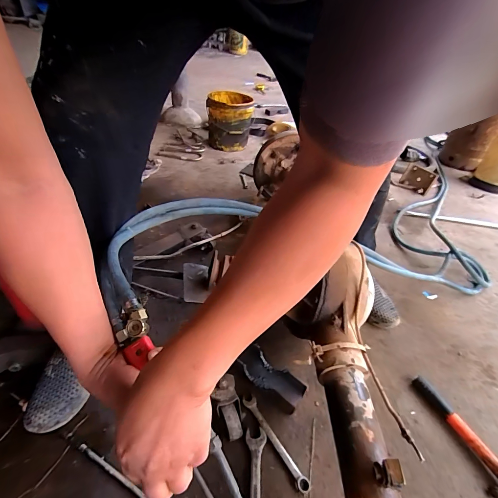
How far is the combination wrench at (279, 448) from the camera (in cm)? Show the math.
Opposite edges: (245, 397), (308, 494)
Physical span across the line of sight ≈ 23.9 cm
Span in the image = √((308 − 245)² + (494 − 397)²) = 116 px
Focal length ≈ 300 px
Depth = focal length × physical span / span in the image = 300 × 23.9 / 116 = 61.8 cm
